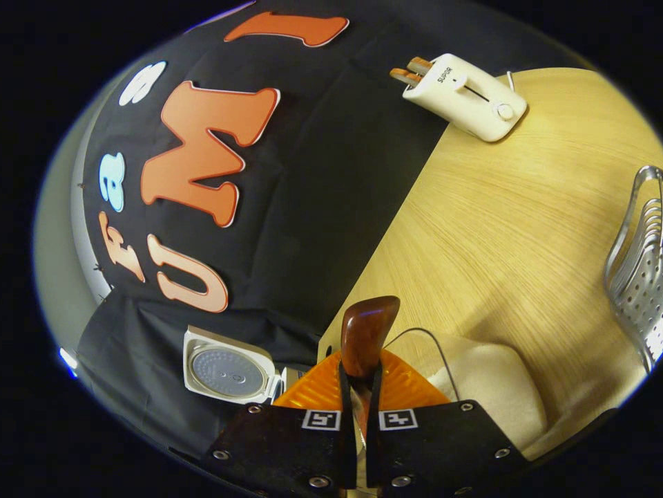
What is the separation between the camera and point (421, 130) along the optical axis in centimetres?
42.9

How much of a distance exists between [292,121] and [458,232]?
1.378 feet

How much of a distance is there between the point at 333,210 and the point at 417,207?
20.3 cm

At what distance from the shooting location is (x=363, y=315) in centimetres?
9.2

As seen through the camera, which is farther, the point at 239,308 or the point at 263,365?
the point at 239,308

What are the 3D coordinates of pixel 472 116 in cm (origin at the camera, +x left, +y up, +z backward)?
(-20.7, 23.7, -23.4)

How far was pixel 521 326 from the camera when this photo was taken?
6.30 inches

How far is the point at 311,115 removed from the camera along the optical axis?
398mm

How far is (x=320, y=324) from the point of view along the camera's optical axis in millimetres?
786

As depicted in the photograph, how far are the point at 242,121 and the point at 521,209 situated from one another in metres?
0.55

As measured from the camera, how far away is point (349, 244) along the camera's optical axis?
599mm

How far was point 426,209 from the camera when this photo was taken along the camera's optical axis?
1.472ft

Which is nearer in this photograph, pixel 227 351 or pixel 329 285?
pixel 227 351

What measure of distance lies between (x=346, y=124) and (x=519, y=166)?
1.169 feet

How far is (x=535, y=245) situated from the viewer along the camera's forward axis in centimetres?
17.6

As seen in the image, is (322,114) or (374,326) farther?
(322,114)

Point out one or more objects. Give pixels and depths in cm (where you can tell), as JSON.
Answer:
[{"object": "clear rice container", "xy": [501, 394]}, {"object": "wooden spoon", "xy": [366, 332], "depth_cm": 9.2}, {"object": "chopstick holder", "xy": [652, 284]}, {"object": "table", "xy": [521, 207], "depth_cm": 20.9}]

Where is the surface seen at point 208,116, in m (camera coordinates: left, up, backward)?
(0.296, 0.342, -0.364)
